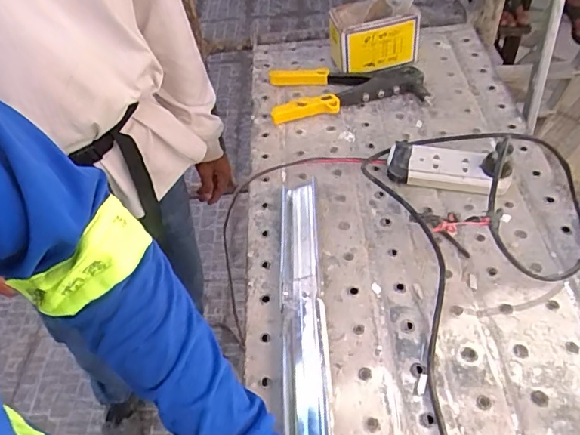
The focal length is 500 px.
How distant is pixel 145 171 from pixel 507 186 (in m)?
0.544

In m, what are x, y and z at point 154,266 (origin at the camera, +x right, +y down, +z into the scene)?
(-0.105, 0.038, 0.387)

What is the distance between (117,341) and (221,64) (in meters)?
2.376

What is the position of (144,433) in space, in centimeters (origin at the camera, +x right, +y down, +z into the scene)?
(-39.7, 59.0, 136.0)

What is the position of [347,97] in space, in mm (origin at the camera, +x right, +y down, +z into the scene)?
(92, -192, 794)

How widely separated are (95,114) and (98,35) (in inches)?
4.03

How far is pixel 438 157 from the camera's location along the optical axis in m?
0.668

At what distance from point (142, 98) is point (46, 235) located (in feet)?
1.709

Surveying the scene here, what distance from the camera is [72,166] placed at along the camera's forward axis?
33.4cm

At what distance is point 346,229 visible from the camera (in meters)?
0.635

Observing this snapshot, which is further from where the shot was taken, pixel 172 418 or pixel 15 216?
pixel 172 418

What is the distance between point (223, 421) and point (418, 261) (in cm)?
31.2

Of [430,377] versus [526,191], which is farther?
[526,191]

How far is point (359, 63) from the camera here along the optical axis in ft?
2.783

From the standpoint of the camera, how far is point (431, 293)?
0.565m

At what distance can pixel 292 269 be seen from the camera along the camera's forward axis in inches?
23.53

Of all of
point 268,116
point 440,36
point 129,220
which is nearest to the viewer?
point 129,220

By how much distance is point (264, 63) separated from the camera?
0.905 m

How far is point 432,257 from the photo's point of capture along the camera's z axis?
58.9 centimetres

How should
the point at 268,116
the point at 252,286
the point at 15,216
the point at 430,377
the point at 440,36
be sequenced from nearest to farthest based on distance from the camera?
the point at 15,216 → the point at 430,377 → the point at 252,286 → the point at 268,116 → the point at 440,36

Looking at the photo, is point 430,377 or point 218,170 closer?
point 430,377

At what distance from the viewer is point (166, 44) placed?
786 mm

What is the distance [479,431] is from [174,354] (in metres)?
0.291
